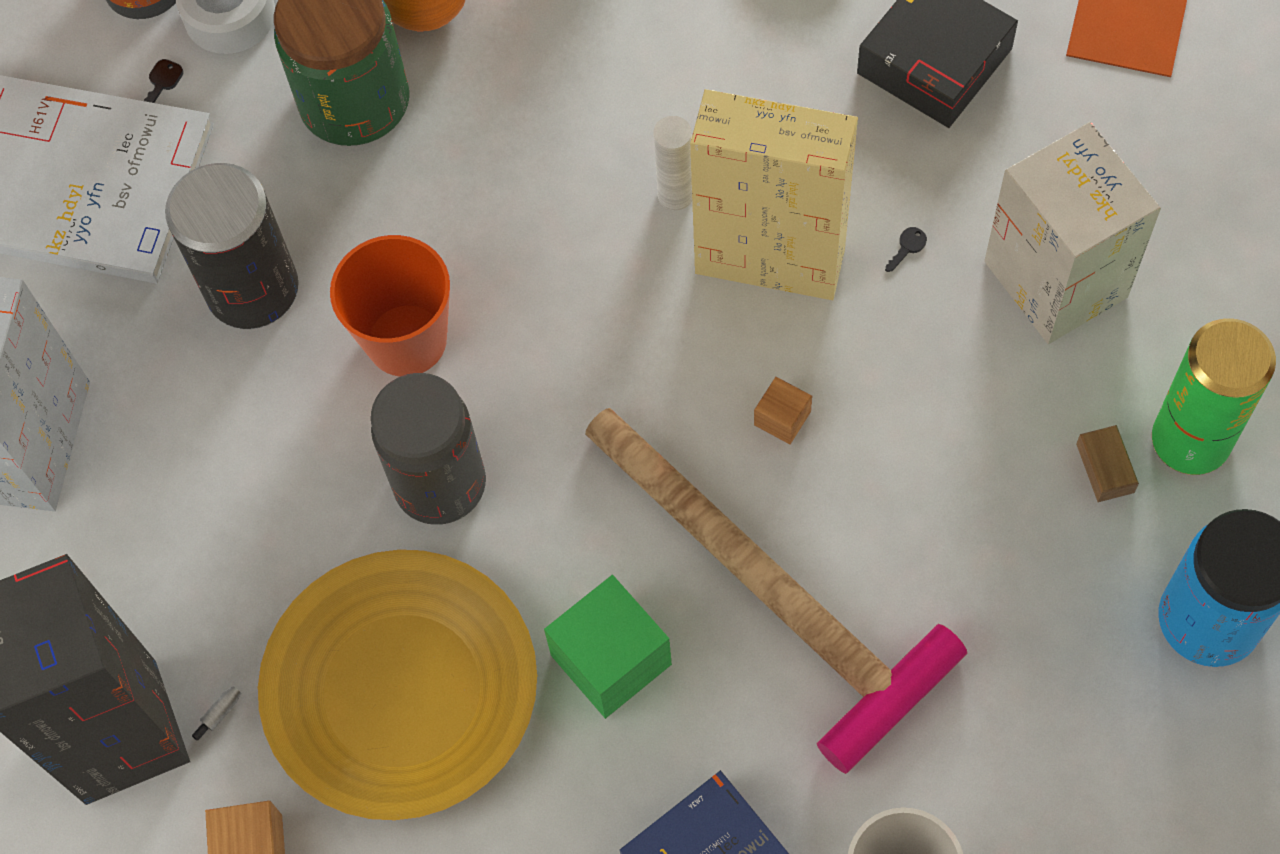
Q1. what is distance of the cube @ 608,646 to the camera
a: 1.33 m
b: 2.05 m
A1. a

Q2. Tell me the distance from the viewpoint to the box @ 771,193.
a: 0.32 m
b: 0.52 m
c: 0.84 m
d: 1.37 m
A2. d

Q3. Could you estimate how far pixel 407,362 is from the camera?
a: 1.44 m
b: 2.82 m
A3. a

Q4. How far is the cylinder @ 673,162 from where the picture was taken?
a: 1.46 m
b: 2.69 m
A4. a

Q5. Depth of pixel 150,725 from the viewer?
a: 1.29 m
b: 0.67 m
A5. a

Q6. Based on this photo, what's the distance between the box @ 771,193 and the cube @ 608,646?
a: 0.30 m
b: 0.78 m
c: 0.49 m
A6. a

